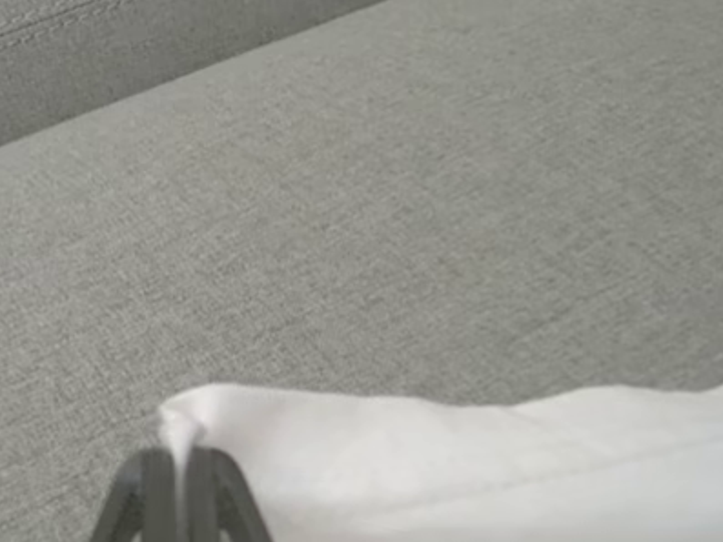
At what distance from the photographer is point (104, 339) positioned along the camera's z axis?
7.22 inches

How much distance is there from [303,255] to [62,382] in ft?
0.201

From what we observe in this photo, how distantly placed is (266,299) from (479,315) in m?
0.044

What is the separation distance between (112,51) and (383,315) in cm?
25.5

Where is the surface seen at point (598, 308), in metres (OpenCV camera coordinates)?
(0.046, 0.008, 0.191)

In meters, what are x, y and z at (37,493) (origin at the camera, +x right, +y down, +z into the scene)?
(-0.059, 0.040, 0.153)

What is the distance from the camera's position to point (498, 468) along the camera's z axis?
144 millimetres

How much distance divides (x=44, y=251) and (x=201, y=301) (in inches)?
1.84

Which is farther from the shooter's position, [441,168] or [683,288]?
[441,168]

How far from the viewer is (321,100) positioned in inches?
10.11

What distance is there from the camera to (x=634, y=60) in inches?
10.30

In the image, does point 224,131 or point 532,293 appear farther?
point 224,131

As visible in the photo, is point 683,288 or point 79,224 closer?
point 683,288

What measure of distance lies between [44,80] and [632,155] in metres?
0.253

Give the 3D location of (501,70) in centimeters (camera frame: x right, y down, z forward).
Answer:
(3.6, -5.3, 26.2)

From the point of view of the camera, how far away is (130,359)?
0.584ft

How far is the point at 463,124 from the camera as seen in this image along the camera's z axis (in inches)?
9.54

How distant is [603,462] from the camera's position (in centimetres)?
14.7

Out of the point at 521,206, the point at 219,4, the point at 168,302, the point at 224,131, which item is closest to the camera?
the point at 168,302

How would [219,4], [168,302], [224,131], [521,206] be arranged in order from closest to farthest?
[168,302] < [521,206] < [224,131] < [219,4]

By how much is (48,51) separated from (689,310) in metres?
0.290

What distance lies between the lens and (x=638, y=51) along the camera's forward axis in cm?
26.6

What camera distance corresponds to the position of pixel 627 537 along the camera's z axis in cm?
13.8
